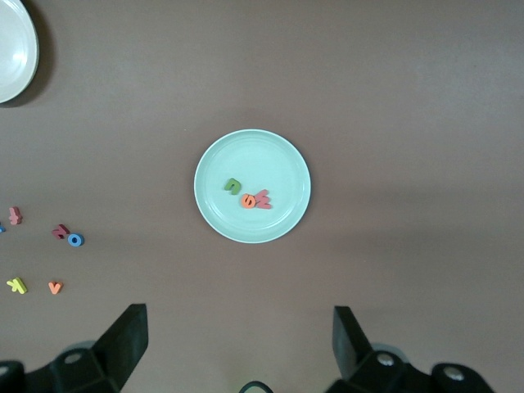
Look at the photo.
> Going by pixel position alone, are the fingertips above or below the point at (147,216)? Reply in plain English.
In the picture, the fingertips are below the point at (147,216).
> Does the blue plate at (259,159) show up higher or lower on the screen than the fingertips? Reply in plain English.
The blue plate at (259,159) is higher in the picture.
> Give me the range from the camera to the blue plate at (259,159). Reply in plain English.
Estimated at 0.549 m.
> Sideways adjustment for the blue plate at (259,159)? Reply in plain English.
0.006 m right or so.
